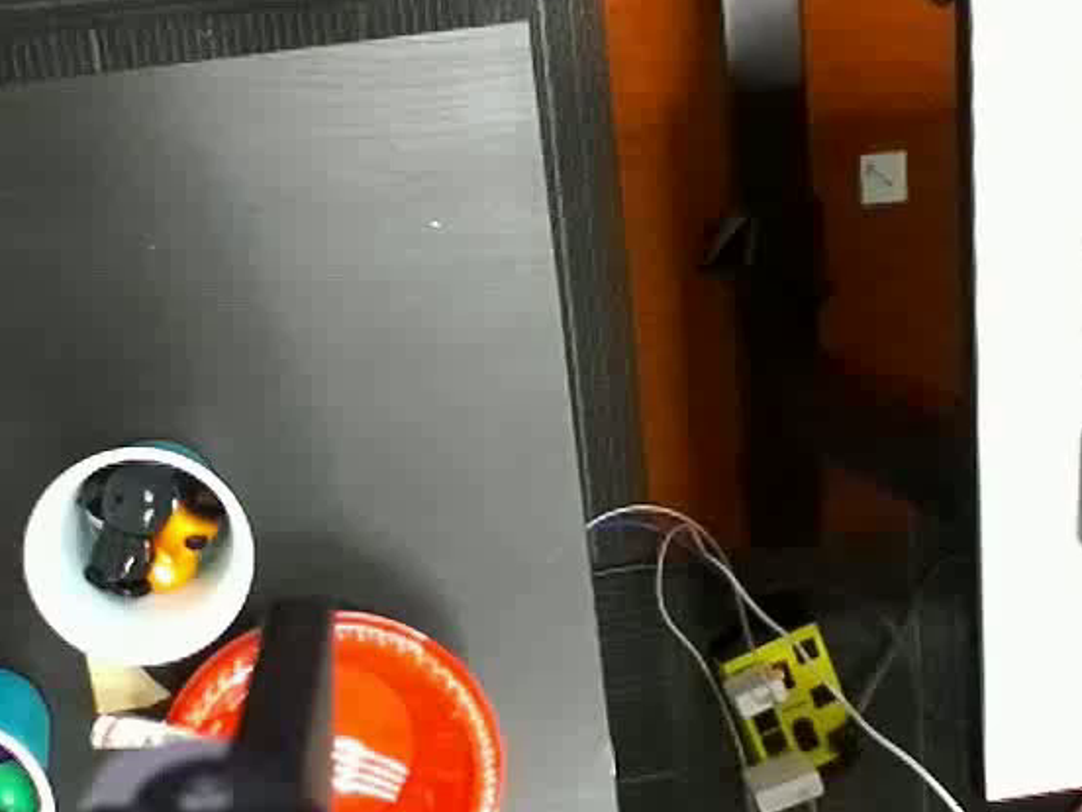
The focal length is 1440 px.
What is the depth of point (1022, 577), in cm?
98.3
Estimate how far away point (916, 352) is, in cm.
164.5
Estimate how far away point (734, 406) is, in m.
1.649
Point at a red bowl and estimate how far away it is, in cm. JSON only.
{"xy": [414, 722], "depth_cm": 78.5}
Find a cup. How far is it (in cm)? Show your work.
Position in the image: (153, 628)
Edges: (36, 607), (240, 506)
Size in pixels = sqrt((240 - 36)**2 + (607 - 506)**2) = 228 px
Actual size ~ 10.5 cm
Depth = focal length * actual size / size in pixels = 1440 * 10.5 / 228 = 66.3 cm
